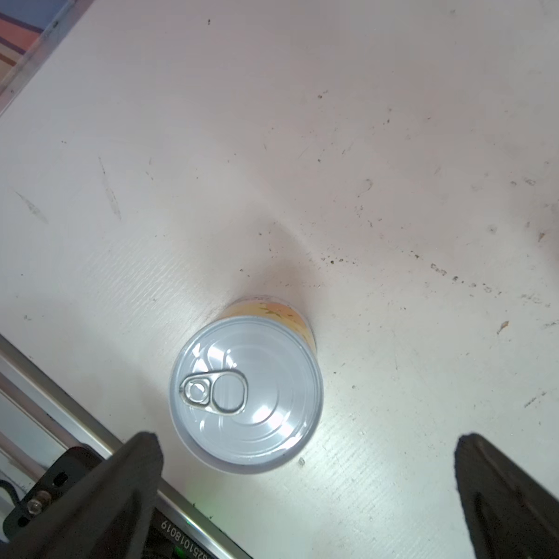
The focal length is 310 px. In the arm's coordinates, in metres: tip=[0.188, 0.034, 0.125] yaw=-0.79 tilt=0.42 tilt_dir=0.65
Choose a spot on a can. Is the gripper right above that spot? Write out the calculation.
Can: at (247, 383)
Going straight down, the gripper lands at: (299, 379)
Error right in the image ~ -0.025 m
Error up in the image ~ -0.002 m
Image right, in the arm's axes = (cos(yaw), sin(yaw)) = (cos(-0.79), sin(-0.79)) = (0.704, -0.710)
Image up, in the arm's axes = (-sin(yaw), cos(yaw)) = (0.710, 0.704)
Move = error right * image right + error up * image up = -0.025 * (0.704, -0.710) + (-0.002) * (0.710, 0.704) = (-0.019, 0.016) m
Target = tip + move = (0.188, 0.034) + (-0.019, 0.016) = (0.169, 0.050) m
Distance to move = sqrt((-0.019)**2 + 0.016**2) = 0.025 m
Lined up (within 0.02 m)? 0.025 >= 0.02, so no
